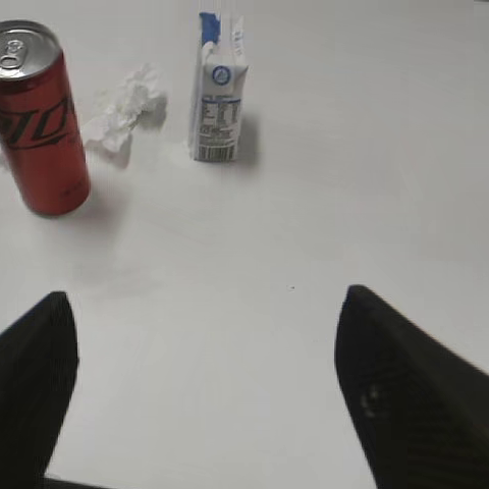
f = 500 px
### Does aligning the hand with the can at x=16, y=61 involve moving right?
nope

### Along the line the hand is pointing, how far ahead of the fingertips does the can lie (inches)? A rough figure will do.
8 inches

